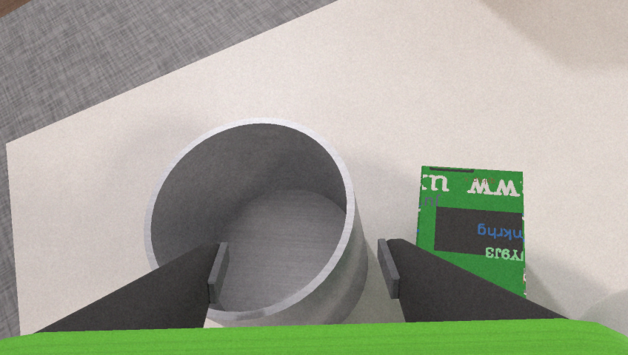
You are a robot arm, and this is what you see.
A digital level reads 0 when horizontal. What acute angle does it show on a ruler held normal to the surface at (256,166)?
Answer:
0°
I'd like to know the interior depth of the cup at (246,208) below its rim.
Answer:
2.6 inches
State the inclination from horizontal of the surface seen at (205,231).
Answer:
90°
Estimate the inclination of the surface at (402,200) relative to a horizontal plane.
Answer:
0°
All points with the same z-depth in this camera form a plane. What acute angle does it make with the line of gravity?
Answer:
62°
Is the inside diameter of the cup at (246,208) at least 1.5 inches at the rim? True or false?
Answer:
true
